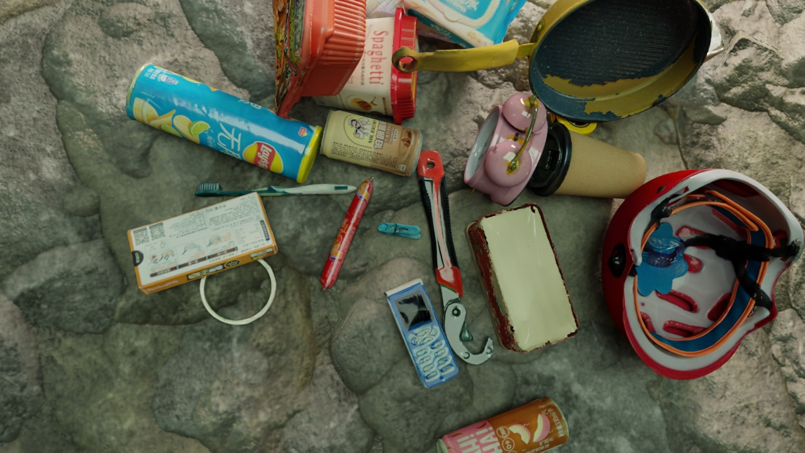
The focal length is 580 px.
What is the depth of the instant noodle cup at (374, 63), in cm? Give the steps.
Edge pixels: (397, 8), (397, 124)
Physical span parallel to the image plane ≈ 13.9 cm
Span in the image = 124 − 8 = 116 px
Distance from the camera = focal length × physical span / span in the image = 580 × 13.9 / 116 = 69.5 cm
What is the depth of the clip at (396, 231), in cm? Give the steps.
Edge pixels: (377, 226), (421, 233)
Physical span parallel to the image plane ≈ 5.4 cm
Span in the image = √((421 − 377)² + (233 − 226)²) = 45 px
Distance from the camera = focal length × physical span / span in the image = 580 × 5.4 / 45 = 69.6 cm
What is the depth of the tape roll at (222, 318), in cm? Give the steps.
Edge pixels: (203, 305), (276, 281)
Physical span parallel to the image plane ≈ 9.0 cm
Span in the image = √((276 − 203)² + (305 − 281)²) = 77 px
Distance from the camera = focal length × physical span / span in the image = 580 × 9.0 / 77 = 67.8 cm
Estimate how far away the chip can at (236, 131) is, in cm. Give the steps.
Edge pixels: (128, 87), (314, 158)
Physical span parallel to the image plane ≈ 23.2 cm
Span in the image = √((314 − 128)² + (158 − 87)²) = 199 px
Distance from the camera = focal length × physical span / span in the image = 580 × 23.2 / 199 = 67.6 cm
